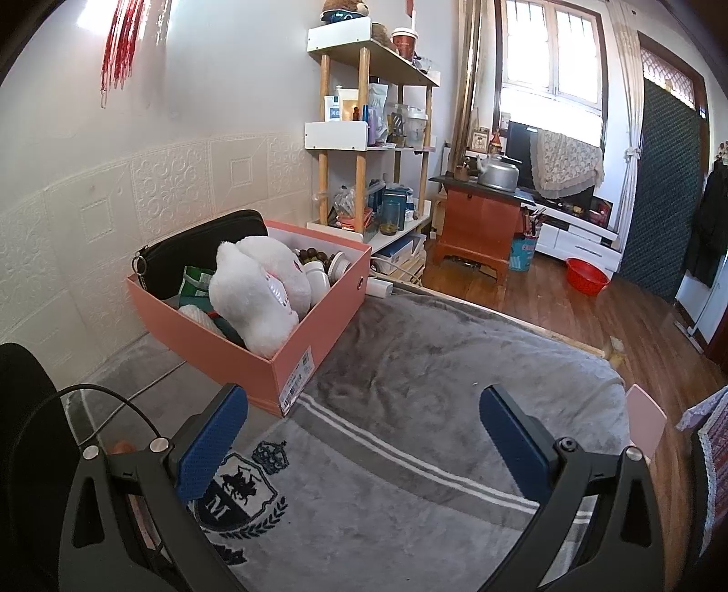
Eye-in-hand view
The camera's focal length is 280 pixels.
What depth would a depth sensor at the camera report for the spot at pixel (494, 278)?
Roughly 144.6 cm
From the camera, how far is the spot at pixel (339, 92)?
Roughly 55.5 cm
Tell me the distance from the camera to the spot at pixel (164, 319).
Roughly 32.8 cm
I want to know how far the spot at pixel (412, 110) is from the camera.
Roughly 81.4 cm
